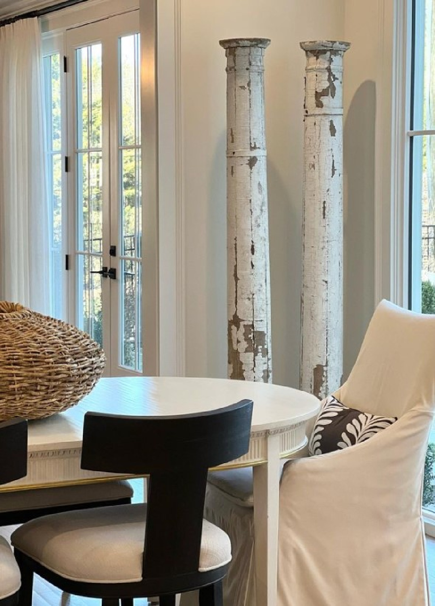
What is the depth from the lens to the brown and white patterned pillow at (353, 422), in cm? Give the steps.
Edge pixels: (316, 420), (396, 420)
Physical size across the view ≈ 24.1 cm
Size in pixels = 396 - 316 = 80 px
Focal length ≈ 860 px
Depth = focal length * physical size / size in pixels = 860 * 24.1 / 80 = 259.1 cm
